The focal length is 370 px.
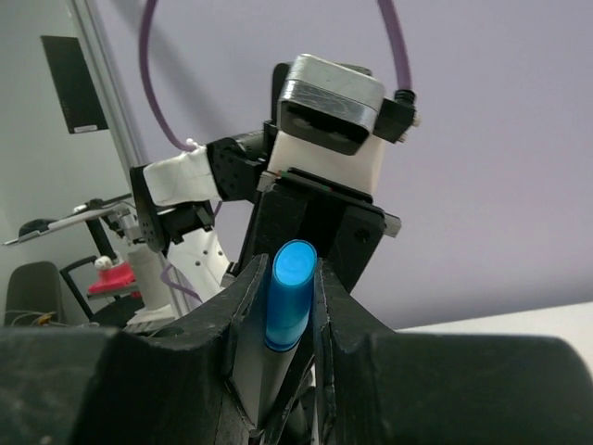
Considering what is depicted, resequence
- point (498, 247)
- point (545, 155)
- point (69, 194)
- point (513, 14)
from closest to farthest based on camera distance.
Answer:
point (513, 14) → point (545, 155) → point (498, 247) → point (69, 194)

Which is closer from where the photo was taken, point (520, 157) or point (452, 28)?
point (452, 28)

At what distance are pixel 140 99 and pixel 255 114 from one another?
0.784 ft

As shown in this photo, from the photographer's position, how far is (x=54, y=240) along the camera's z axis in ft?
7.62

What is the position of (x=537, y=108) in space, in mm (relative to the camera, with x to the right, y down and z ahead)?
(418, -199, 645)

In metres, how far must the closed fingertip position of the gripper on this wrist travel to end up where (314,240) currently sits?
0.04

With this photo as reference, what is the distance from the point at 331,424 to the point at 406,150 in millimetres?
662

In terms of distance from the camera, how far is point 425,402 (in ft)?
0.10

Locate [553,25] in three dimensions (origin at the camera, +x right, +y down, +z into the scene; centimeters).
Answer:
(42.1, -32.8, 60.8)

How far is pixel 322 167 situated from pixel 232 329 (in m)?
0.13

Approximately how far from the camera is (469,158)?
675 millimetres

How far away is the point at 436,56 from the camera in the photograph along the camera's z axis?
63.0cm

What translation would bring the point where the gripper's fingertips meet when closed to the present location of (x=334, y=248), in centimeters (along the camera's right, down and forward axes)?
(2.1, -0.4, 3.5)

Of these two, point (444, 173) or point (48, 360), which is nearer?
point (48, 360)

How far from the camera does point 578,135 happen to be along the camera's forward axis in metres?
0.65

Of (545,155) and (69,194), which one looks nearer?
(545,155)

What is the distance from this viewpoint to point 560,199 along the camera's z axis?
0.69 metres

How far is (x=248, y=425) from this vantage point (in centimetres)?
9.0

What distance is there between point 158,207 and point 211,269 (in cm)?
10.8

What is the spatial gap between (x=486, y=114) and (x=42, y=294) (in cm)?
279.9

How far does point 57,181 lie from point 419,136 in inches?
89.97

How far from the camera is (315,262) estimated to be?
0.442 ft

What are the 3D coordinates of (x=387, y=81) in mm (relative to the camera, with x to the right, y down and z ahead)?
(151, -252, 657)

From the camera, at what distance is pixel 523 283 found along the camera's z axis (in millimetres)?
733

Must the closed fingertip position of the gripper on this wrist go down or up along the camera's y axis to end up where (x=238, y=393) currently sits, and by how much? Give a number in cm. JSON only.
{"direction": "down", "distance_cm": 1.7}

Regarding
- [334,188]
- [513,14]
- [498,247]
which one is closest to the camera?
[334,188]

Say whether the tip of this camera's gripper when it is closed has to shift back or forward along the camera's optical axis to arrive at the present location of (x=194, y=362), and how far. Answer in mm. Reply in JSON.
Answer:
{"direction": "back", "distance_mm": 100}
